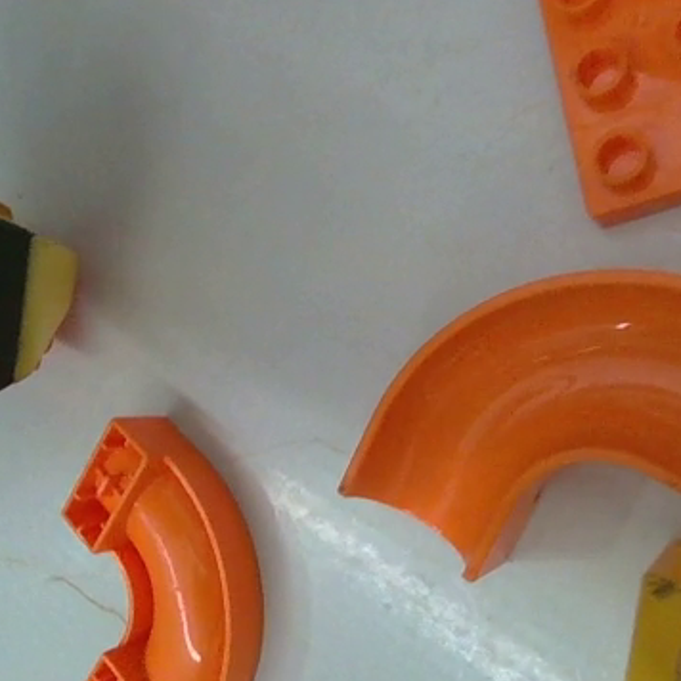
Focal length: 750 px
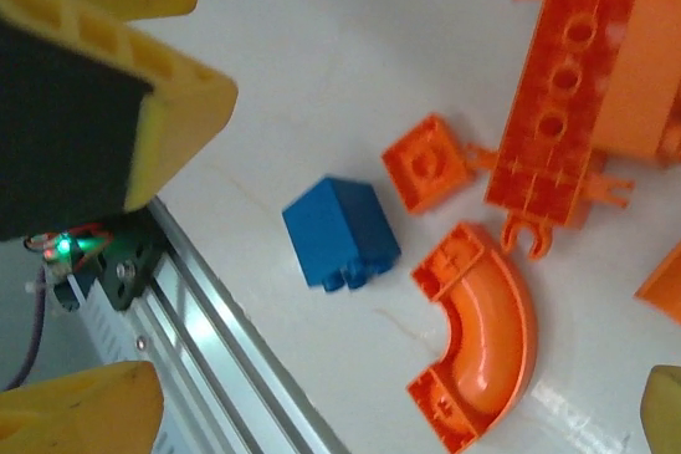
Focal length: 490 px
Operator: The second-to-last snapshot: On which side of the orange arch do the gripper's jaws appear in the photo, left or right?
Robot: right
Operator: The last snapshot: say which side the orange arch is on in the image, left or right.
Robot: right
